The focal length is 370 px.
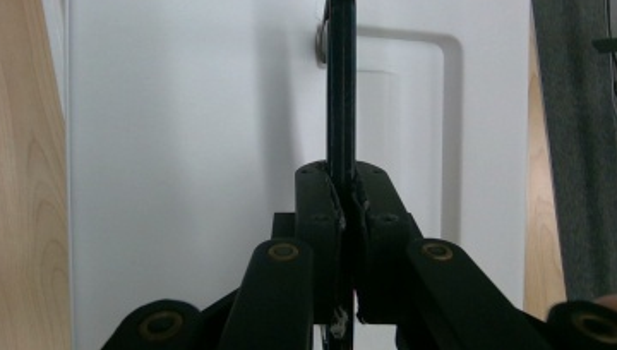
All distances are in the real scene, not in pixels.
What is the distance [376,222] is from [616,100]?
1.577 meters

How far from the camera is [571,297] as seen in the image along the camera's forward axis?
122.3 cm

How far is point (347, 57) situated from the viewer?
0.302 ft

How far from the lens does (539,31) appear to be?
1161 mm

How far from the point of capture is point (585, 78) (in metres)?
1.212

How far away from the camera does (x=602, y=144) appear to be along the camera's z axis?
1236 mm

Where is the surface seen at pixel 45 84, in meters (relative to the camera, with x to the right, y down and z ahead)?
(-0.195, -0.067, 0.273)

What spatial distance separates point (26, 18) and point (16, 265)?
0.593 ft

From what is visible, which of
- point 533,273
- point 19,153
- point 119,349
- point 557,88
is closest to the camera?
point 119,349

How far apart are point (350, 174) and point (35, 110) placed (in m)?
0.279

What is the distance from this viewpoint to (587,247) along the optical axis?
4.037 feet

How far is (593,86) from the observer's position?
48.12 inches

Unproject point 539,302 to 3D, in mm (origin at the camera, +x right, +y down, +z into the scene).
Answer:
(245, 136, 395)

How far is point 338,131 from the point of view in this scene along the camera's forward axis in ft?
0.311

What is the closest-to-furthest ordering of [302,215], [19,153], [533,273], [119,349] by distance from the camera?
[119,349] < [302,215] < [19,153] < [533,273]

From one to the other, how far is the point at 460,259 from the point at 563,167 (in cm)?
137.7

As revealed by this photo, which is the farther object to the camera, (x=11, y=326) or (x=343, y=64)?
(x=11, y=326)

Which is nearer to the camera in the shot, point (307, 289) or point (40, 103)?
point (307, 289)

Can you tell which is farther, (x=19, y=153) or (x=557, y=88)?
(x=557, y=88)

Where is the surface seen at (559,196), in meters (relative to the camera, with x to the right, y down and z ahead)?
(0.809, 0.069, 1.195)

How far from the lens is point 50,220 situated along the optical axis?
0.276 m

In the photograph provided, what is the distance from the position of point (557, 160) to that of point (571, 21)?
0.452 m

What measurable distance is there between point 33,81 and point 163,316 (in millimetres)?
292
